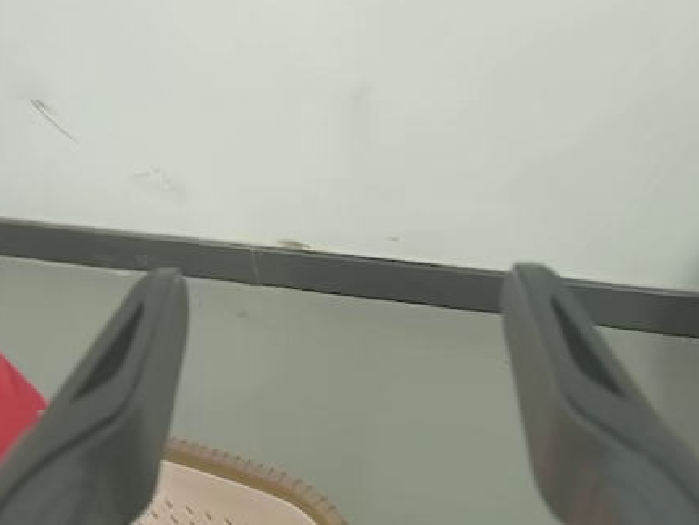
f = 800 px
distance camera to pixel (478, 503): 0.534 metres
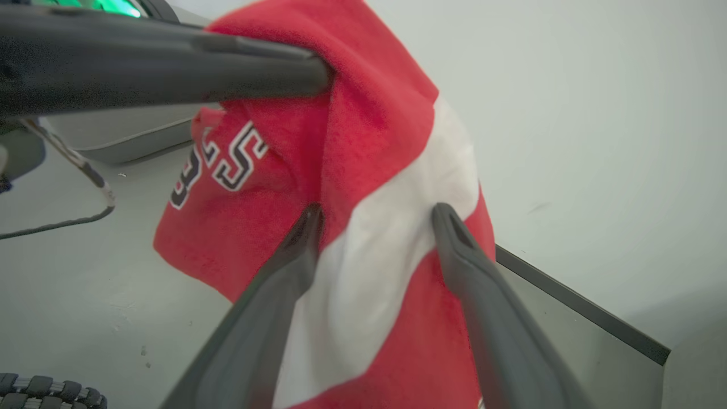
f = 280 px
distance camera to pixel (599, 132): 0.408 metres
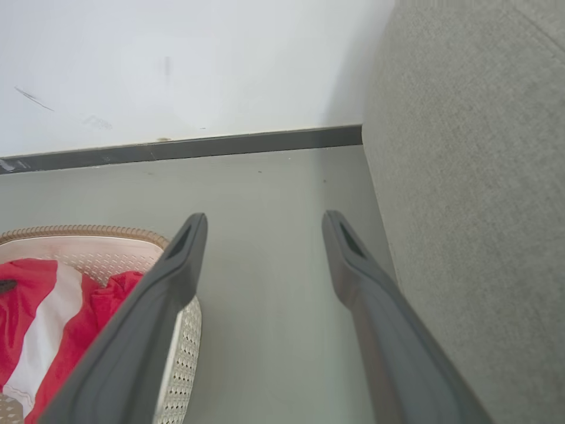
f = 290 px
distance camera to pixel (186, 176): 0.539 metres
